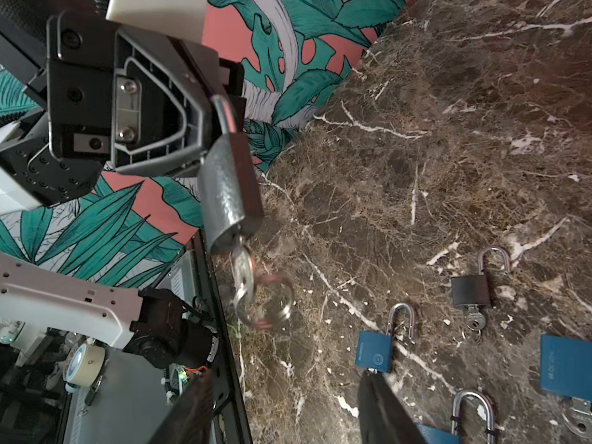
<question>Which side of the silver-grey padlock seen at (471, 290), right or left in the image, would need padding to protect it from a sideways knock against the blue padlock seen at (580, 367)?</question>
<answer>Right.</answer>
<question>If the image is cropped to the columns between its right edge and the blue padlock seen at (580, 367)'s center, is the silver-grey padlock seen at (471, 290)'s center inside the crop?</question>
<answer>No.</answer>
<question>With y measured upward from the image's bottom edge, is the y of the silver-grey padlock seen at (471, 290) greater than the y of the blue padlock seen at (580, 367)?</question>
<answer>Yes.</answer>
